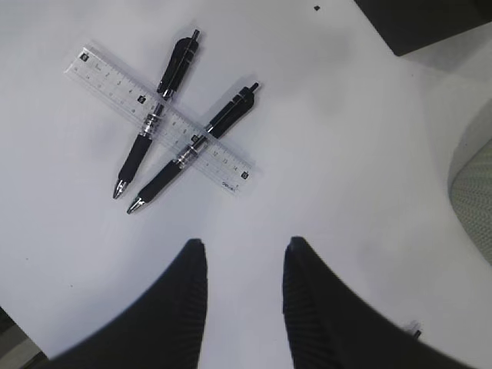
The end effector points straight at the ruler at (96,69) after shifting 4.3 inches left and 0.9 inches up.
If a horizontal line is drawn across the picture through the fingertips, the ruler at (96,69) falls above it.
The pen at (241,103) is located 7.9 inches from the end effector's fingertips.
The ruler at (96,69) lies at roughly 11.5 inches from the camera.
